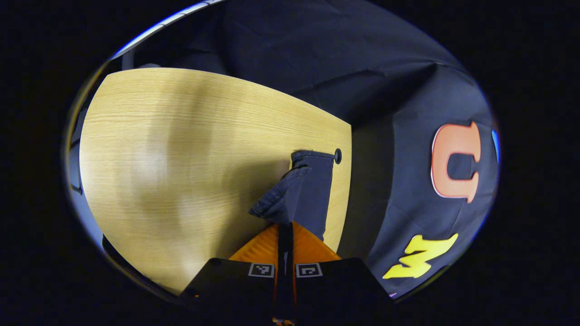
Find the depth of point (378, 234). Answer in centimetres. 45.7
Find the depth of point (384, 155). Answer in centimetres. 45.0
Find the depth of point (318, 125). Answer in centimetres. 37.6
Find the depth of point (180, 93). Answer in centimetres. 14.1
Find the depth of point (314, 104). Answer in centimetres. 64.8
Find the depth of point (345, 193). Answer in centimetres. 56.1
